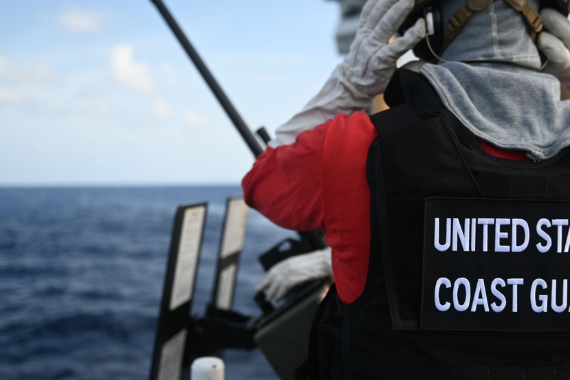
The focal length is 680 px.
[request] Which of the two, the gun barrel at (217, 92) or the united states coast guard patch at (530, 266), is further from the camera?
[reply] gun barrel
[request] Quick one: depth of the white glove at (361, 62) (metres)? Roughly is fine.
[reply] 1.10
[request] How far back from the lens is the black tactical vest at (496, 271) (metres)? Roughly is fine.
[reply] 0.86
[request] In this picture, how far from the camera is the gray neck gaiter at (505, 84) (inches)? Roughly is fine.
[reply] 36
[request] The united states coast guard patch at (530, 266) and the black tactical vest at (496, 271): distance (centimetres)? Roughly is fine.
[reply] 4
